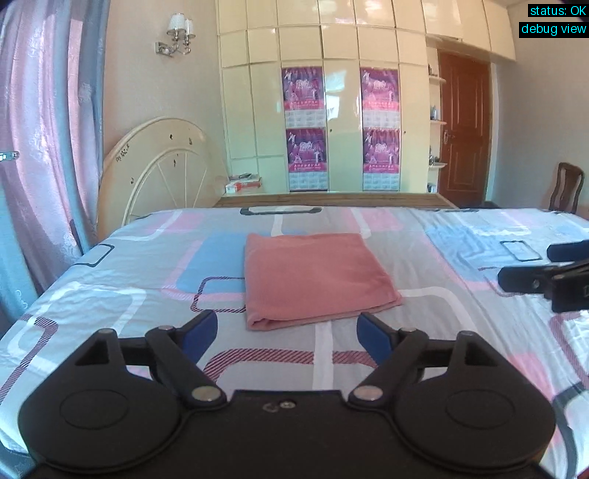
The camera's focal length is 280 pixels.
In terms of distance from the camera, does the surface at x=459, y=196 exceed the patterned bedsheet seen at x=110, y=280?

Yep.

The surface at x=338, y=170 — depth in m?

2.57

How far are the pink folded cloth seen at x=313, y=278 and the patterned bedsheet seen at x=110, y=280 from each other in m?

0.42

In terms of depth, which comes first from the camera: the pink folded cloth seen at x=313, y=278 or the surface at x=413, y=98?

pink folded cloth seen at x=313, y=278

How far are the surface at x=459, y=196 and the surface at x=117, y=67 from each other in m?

3.64

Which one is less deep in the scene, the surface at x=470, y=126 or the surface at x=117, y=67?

surface at x=117, y=67

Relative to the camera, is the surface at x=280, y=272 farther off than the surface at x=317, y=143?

Nope.

